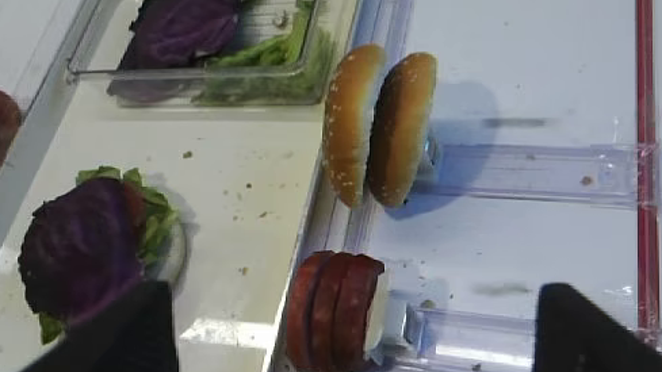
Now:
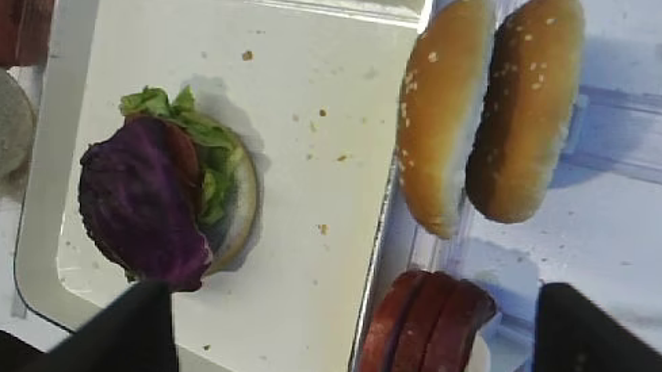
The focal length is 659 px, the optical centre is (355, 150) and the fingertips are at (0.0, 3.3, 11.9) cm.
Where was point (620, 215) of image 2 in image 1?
[472, 222]
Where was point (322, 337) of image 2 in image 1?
[236, 364]
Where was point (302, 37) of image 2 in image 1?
[235, 138]
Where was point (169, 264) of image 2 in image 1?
[104, 290]
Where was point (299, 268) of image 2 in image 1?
[220, 306]
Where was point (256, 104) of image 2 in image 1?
[191, 188]
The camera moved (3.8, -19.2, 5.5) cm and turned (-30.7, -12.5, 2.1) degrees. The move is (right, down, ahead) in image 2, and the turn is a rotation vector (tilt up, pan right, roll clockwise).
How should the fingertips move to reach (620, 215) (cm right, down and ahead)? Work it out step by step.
In image 1: (472, 222)
Lens distortion: small
With the camera's turn undone = (472, 222) rotated by (30.7, 12.5, -2.1) degrees = (648, -168)
Shift in y = -168 - 215 = -383 px
Pixels from centre = -168 - 150 = -318 px
Depth = (focal length * move down - pixels from centre * move ahead) / shift = (659 * (-19.2) - (-318) * 5.5) / (-383) = (-12652.8 - (-1749)) / (-383) = -10903.8 / (-383) = 28.5 cm
Right of the camera = (x - centre x) * depth / focal length = (620 - 355) * 28.5 / 659 = 11.5 cm
Down from the camera = (y - centre y) * depth / focal length = (215 - 150) * 28.5 / 659 = 2.8 cm
From the fingertips = (right, down, depth) - fingertips = (11.5, 2.8, 28.5) - (0.0, 3.3, 11.9) = (11.5, -0.5, 16.6) cm
Between the fingers? no
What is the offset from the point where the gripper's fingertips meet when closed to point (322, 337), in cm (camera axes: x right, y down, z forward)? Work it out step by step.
In image 1: (236, 364)
Lens distortion: small
With the camera's turn undone = (236, 364) rotated by (30.7, 12.5, -2.1) degrees = (387, 1)
Shift in y = 1 - 337 = -336 px
Pixels from centre = 1 - 150 = -149 px
Depth = (focal length * move down - pixels from centre * move ahead) / shift = (659 * (-19.2) - (-149) * 5.5) / (-336) = (-12652.8 - (-819.5)) / (-336) = -11833.3 / (-336) = 35.2 cm
Right of the camera = (x - centre x) * depth / focal length = (322 - 355) * 35.2 / 659 = -1.8 cm
Down from the camera = (y - centre y) * depth / focal length = (337 - 150) * 35.2 / 659 = 10.0 cm
From the fingertips = (right, down, depth) - fingertips = (-1.8, 10.0, 35.2) - (0.0, 3.3, 11.9) = (-1.8, 6.7, 23.3) cm
Between the fingers? no
